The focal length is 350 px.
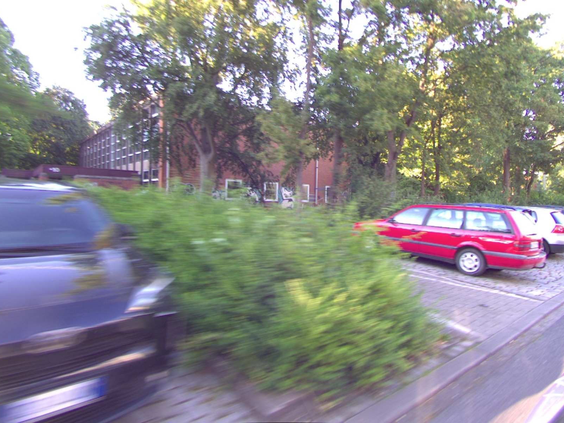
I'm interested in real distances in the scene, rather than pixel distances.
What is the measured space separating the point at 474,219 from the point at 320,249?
15.4 ft

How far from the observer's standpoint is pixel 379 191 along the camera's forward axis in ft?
43.0

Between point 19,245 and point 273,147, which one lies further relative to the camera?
point 273,147

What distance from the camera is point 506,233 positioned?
692 cm

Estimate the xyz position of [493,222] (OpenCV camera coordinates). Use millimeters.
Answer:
(4760, 232, 7837)

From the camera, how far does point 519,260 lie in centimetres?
670

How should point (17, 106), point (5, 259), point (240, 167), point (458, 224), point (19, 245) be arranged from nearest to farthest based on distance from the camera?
point (5, 259) < point (19, 245) < point (17, 106) < point (458, 224) < point (240, 167)

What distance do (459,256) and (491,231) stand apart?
2.78 ft

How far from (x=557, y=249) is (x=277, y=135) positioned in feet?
28.6

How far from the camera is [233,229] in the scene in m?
4.27

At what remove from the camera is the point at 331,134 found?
11.4m

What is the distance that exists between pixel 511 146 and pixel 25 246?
2285 centimetres

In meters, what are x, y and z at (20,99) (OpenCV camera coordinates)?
(-3.93, -1.62, 5.28)

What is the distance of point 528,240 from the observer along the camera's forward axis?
22.3 ft

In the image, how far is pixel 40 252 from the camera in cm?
237

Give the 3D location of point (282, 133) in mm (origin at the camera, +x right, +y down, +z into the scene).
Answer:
(23, -2252, 10419)

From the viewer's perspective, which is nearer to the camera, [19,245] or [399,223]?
[19,245]

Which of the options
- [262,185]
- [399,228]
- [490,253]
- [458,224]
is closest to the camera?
[490,253]

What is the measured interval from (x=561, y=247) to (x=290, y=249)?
32.1 feet

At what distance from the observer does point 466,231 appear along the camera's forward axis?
24.5 ft

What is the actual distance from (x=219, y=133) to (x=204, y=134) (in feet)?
12.3

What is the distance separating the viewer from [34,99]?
18.3 feet

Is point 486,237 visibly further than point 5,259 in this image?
Yes
